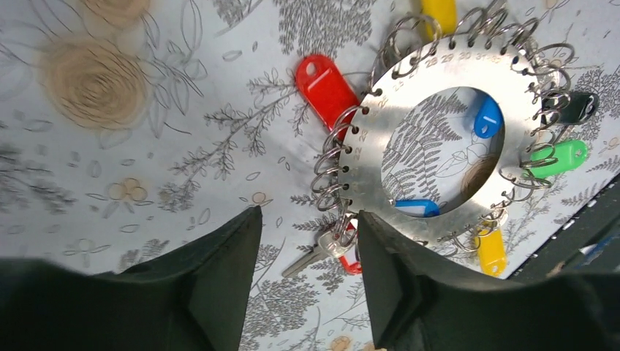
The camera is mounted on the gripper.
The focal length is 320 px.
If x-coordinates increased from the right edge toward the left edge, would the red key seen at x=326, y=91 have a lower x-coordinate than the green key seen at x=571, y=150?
no
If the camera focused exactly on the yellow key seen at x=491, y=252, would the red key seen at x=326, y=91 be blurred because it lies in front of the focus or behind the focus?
in front of the focus
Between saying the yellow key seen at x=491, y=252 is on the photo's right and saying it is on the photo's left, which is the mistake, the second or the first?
the second
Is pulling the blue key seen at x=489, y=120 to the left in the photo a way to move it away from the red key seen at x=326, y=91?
no
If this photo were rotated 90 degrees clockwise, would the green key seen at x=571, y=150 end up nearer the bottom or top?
bottom
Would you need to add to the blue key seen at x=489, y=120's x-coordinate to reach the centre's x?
no
